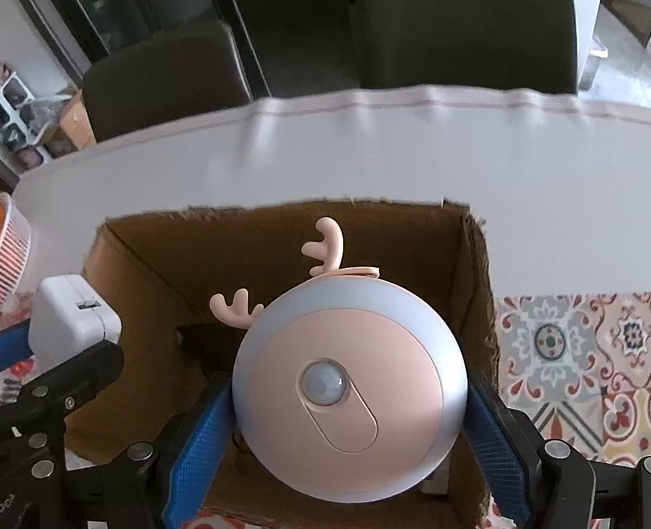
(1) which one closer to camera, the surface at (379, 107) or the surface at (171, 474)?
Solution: the surface at (171, 474)
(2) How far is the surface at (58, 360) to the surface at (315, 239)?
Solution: 0.148 m
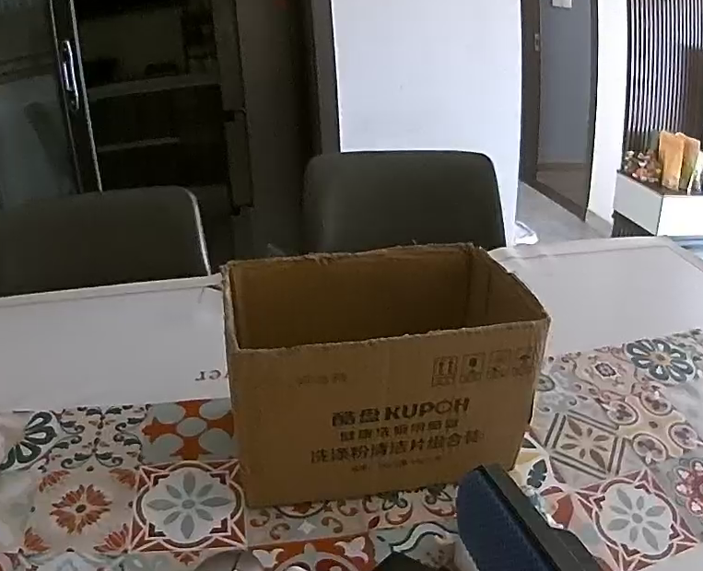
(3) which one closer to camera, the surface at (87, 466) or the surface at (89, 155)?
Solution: the surface at (87, 466)
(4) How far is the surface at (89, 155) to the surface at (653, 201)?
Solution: 2.467 m
